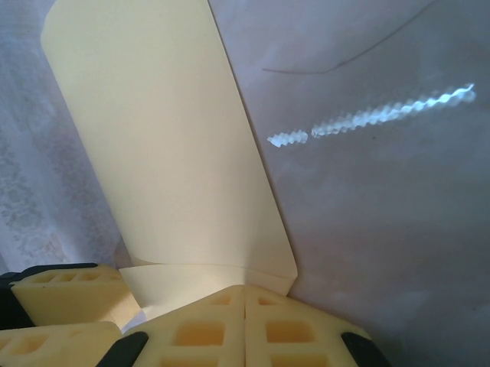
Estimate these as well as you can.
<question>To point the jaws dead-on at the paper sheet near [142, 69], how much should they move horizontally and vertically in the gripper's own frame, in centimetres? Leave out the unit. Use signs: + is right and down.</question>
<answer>(-3.1, -6.5)</answer>
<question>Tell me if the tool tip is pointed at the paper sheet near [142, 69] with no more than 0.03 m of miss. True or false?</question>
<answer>false</answer>
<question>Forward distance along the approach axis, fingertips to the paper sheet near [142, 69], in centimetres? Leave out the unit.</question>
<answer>2.7</answer>
